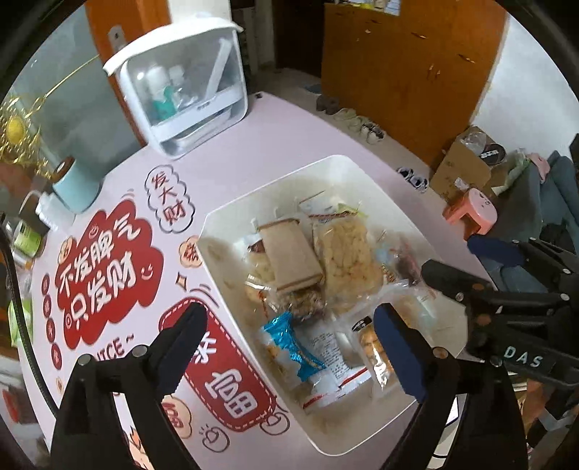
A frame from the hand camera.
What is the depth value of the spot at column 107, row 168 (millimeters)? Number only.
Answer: 479
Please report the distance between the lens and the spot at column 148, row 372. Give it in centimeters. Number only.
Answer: 6.1
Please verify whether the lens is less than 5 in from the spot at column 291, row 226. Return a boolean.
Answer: False
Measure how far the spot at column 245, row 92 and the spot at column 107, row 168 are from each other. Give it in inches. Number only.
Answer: 18.4
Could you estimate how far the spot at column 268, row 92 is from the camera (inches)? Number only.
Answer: 77.3
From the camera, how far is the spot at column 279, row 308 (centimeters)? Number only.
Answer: 25.1
